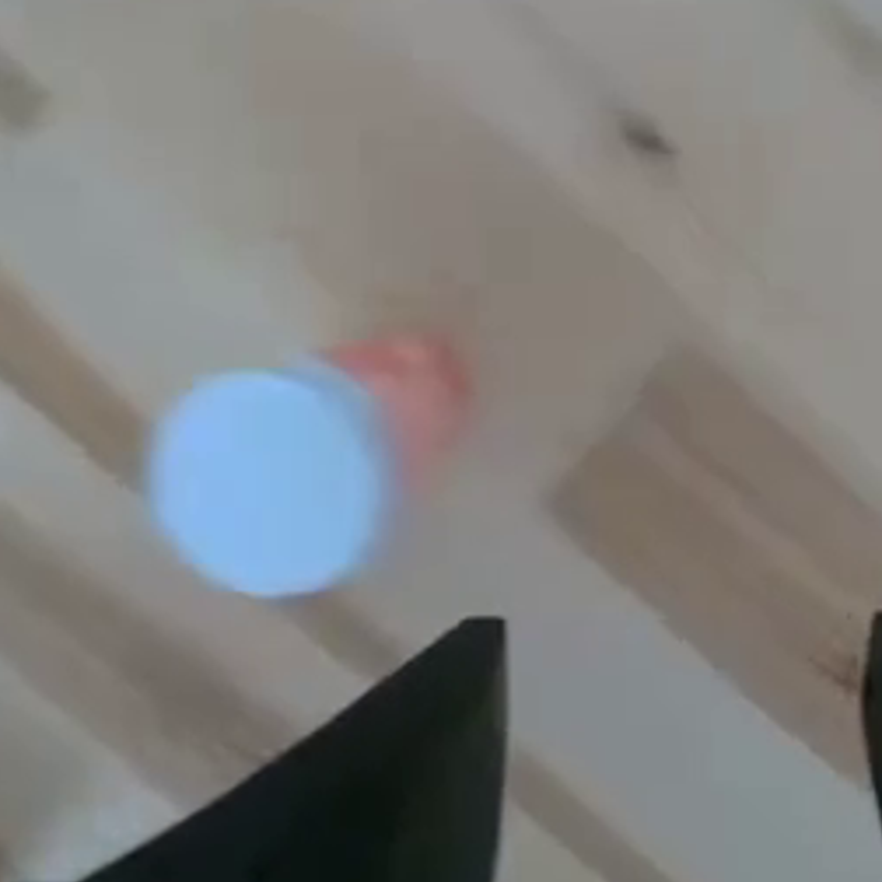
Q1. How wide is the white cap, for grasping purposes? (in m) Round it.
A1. 0.03 metres

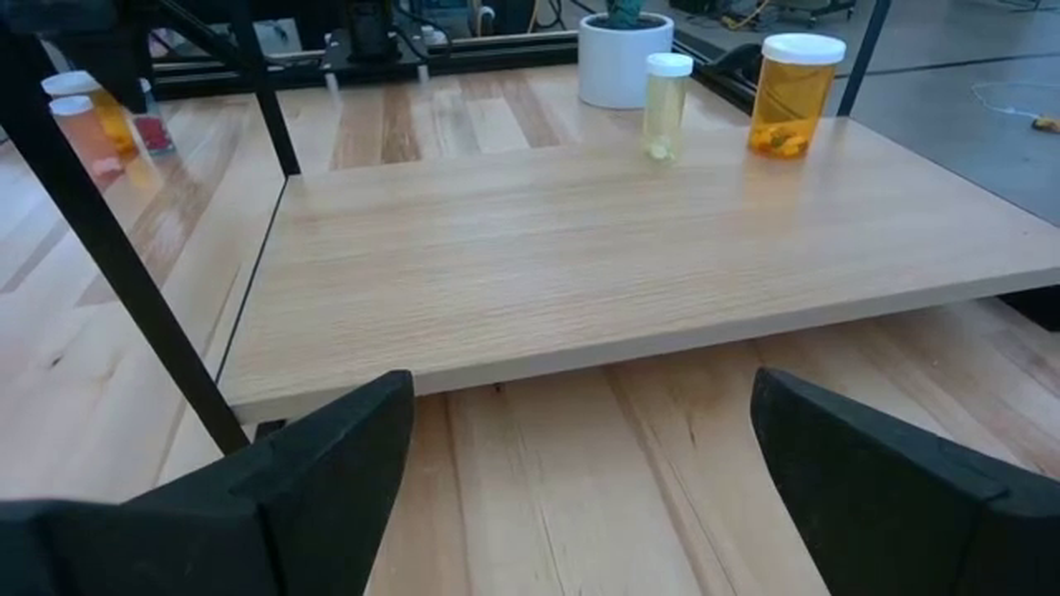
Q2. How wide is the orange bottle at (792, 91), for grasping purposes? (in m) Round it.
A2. 0.04 metres

